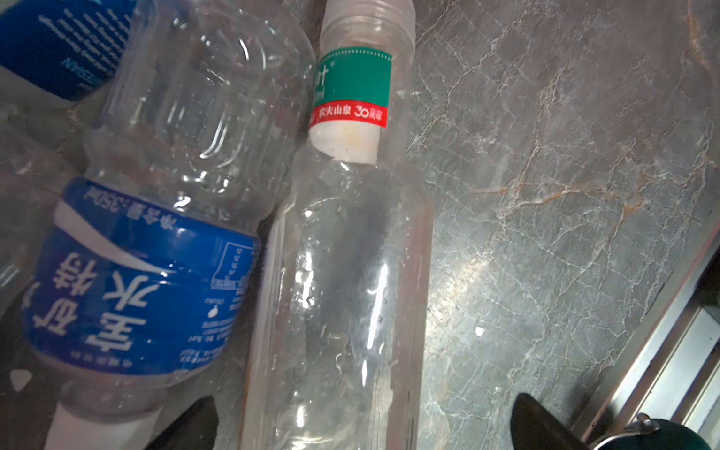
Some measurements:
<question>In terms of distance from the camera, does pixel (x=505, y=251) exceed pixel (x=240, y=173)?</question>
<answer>Yes</answer>
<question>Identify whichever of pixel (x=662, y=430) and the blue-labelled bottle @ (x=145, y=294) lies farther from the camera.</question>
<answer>It would be pixel (x=662, y=430).</answer>
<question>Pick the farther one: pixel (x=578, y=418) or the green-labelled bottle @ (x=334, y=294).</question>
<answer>Pixel (x=578, y=418), it's more distant.</answer>
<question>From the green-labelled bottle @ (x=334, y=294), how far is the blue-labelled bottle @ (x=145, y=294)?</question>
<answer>They're about 55 millimetres apart.</answer>
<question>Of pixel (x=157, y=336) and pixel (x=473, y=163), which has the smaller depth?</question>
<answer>I'd say pixel (x=157, y=336).</answer>
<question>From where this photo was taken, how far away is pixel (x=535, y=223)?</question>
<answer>Somewhere near 177 millimetres.</answer>
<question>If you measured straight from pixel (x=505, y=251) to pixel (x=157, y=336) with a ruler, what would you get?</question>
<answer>I get 163 millimetres.</answer>
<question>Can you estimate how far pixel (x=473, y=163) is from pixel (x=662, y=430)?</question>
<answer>Looks like 147 millimetres.</answer>
